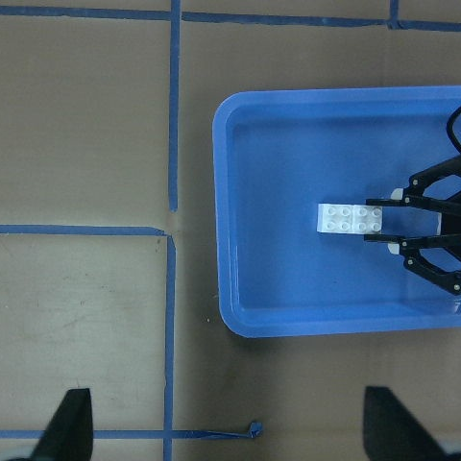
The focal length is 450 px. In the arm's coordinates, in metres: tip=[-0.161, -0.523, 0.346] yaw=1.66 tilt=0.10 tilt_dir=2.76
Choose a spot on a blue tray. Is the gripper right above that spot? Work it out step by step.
Blue tray: pixel (294, 151)
Where the gripper would land: (195, 275)
Error right in the picture ≈ 0.116 m
Error up in the picture ≈ 0.140 m
Picture right, in the arm's axes = (cos(yaw), sin(yaw)) = (cos(1.66), sin(1.66)) = (-0.089, 0.996)
Picture up, in the arm's axes = (-sin(yaw), cos(yaw)) = (-0.996, -0.089)
Move = error right * picture right + error up * picture up = 0.116 * (-0.089, 0.996) + 0.140 * (-0.996, -0.089) = (-0.150, 0.103) m
Goal = tip + move = (-0.161, -0.523) + (-0.150, 0.103) = (-0.311, -0.420) m
Distance to move = sqrt((-0.150)^2 + 0.103^2) = 0.182 m
Lined up (within 0.02 m)? 0.182 >= 0.02, so no
